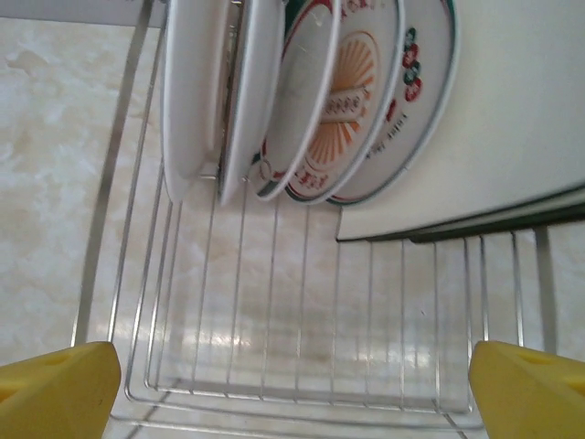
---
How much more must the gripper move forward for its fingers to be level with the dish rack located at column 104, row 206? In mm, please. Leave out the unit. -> 269
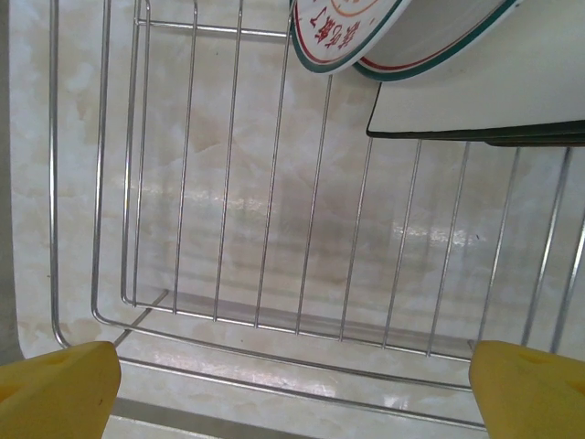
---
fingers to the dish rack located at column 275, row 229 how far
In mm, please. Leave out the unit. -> 178
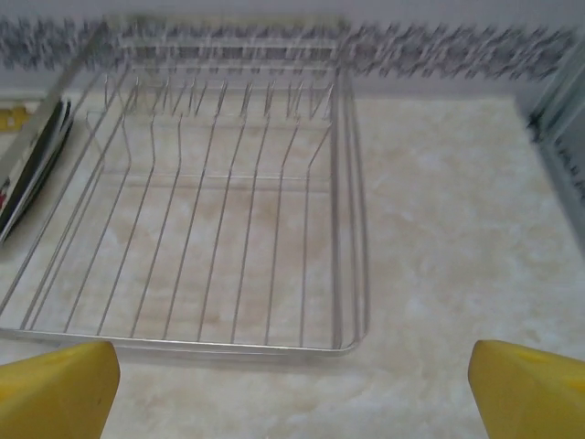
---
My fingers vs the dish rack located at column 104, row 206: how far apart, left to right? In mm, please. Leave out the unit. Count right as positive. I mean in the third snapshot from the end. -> -193
